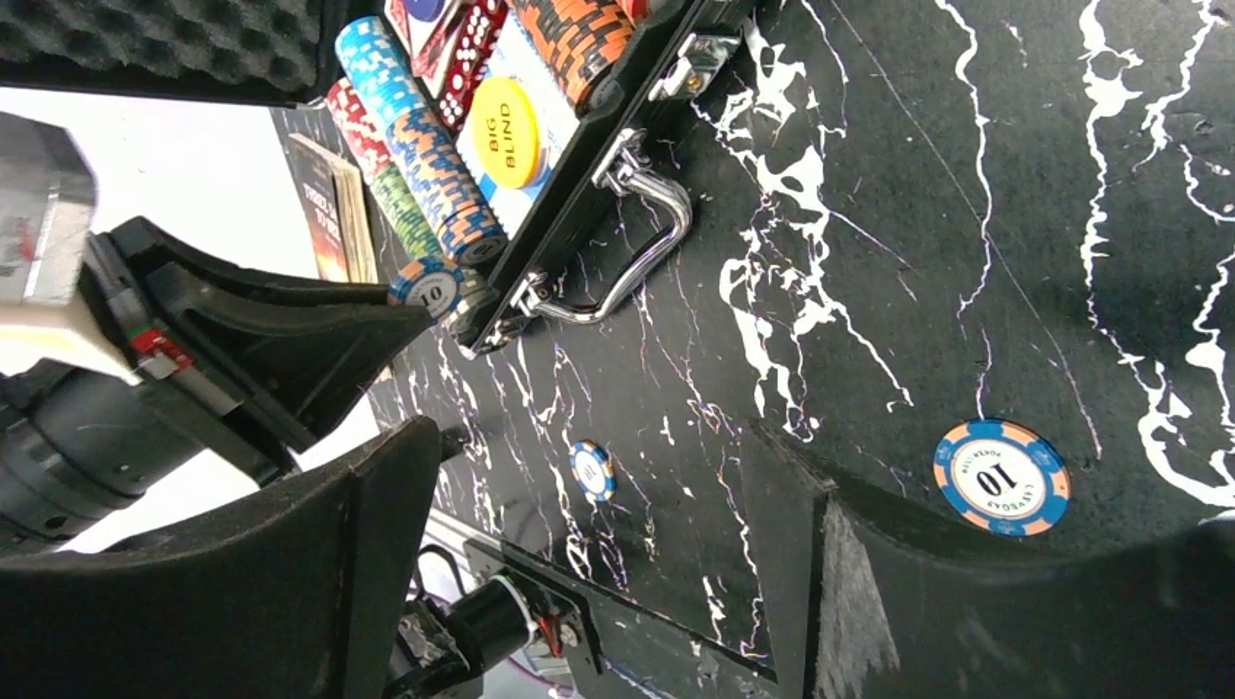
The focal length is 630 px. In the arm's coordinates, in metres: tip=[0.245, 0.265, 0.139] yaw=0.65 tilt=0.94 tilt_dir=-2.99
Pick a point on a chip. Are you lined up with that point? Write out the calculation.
Chip: pixel (1001, 474)
Where the gripper would land, going straight down: (863, 301)
Gap right in the image ≈ 0.057 m
Gap up in the image ≈ -0.042 m
Image right, in the arm's axes = (cos(yaw), sin(yaw)) = (cos(0.65), sin(0.65)) = (0.796, 0.605)
Image up, in the arm's axes = (-sin(yaw), cos(yaw)) = (-0.605, 0.796)
Move = gap right × image right + gap up × image up = 0.057 × (0.796, 0.605) + (-0.042) × (-0.605, 0.796) = (0.071, 0.001) m
Target = tip + move = (0.245, 0.265) + (0.071, 0.001) = (0.316, 0.266) m
Distance to move = √(0.071² + 0.001²) = 0.071 m
Lined up (within 0.02 m)? 0.071 ≥ 0.02, so no
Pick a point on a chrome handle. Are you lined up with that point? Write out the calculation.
Chrome handle: pixel (628, 175)
Where the gripper would land, going straight down: (863, 301)
Gap right in the image ≈ -0.087 m
Gap up in the image ≈ 0.034 m
Image right, in the arm's axes = (cos(yaw), sin(yaw)) = (cos(0.65), sin(0.65)) = (0.796, 0.605)
Image up, in the arm's axes = (-sin(yaw), cos(yaw)) = (-0.605, 0.796)
Move = gap right × image right + gap up × image up = -0.087 × (0.796, 0.605) + 0.034 × (-0.605, 0.796) = (-0.090, -0.026) m
Target = tip + move = (0.245, 0.265) + (-0.090, -0.026) = (0.155, 0.239) m
Distance to move = √((-0.090)² + (-0.026)²) = 0.094 m
Lined up (within 0.02 m)? 0.094 ≥ 0.02, so no
